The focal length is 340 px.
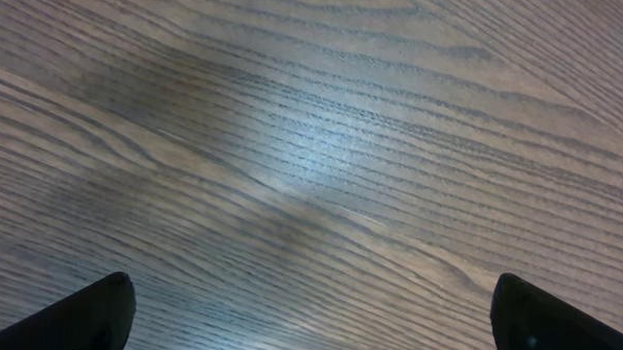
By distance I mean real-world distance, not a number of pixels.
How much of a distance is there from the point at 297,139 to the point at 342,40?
59 millimetres

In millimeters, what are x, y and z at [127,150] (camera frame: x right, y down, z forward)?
(-91, -12, 167)

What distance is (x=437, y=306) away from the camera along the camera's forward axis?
0.686ft

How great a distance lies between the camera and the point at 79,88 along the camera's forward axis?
160 mm

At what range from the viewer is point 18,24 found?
0.153m

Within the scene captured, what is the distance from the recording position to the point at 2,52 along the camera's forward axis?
0.153 m

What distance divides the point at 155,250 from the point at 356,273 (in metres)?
0.111

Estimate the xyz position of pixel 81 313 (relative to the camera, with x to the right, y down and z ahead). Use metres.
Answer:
(-0.052, 0.031, 0.075)

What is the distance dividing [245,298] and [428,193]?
12.0 cm

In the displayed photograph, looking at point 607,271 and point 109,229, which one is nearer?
point 109,229

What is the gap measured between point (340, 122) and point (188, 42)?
88 mm

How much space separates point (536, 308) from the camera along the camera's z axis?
73mm

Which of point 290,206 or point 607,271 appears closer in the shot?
point 290,206

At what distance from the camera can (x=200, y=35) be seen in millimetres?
169

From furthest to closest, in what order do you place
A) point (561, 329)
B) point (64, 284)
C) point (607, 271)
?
point (607, 271), point (64, 284), point (561, 329)

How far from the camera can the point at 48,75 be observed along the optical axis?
157 millimetres

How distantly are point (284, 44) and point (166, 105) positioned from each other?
0.223 feet

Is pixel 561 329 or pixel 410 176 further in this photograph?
pixel 410 176

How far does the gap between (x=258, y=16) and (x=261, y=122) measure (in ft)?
0.179

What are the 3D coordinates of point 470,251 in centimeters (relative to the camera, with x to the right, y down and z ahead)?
(9.9, 4.7, 21.0)

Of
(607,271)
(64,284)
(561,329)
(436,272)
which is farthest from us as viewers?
(607,271)

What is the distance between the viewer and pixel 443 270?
20.8 centimetres

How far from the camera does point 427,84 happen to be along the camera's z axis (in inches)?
7.68
